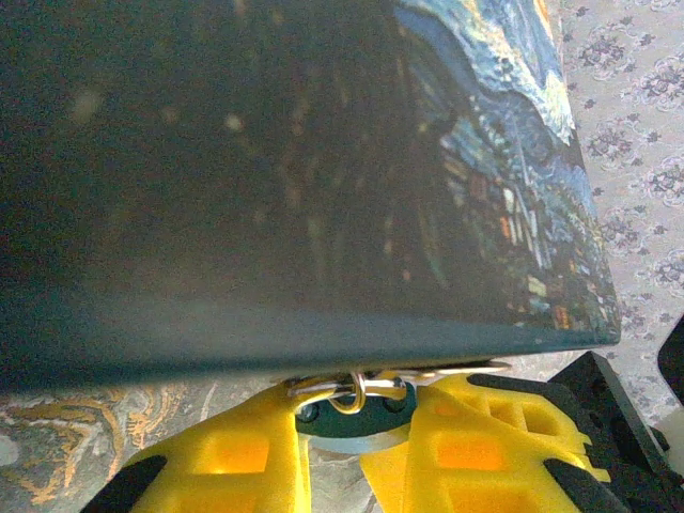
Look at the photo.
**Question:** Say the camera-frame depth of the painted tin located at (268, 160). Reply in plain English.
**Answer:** 1.9 inches, roughly.

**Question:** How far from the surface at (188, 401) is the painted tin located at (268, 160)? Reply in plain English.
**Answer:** My estimate is 3.8 inches.

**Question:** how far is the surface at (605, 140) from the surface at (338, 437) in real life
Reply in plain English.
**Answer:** Roughly 22.9 inches.

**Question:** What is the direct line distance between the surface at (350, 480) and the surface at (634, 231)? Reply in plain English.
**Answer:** Best guess: 20.2 inches.

